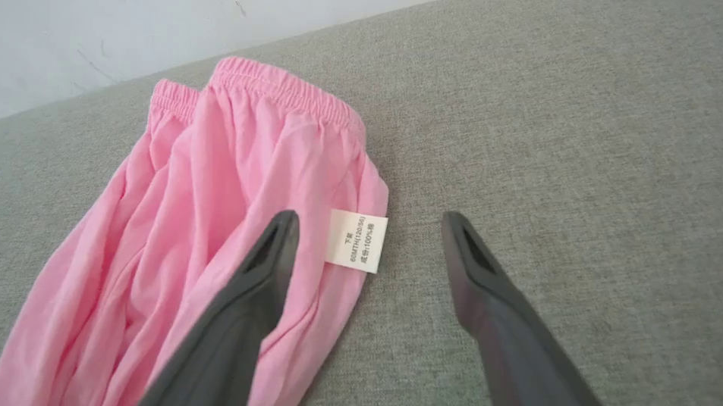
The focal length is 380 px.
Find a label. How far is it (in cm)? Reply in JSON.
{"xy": [356, 240], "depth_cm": 16.2}
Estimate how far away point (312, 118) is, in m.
0.17
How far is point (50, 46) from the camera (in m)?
0.53
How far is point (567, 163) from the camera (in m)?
0.18
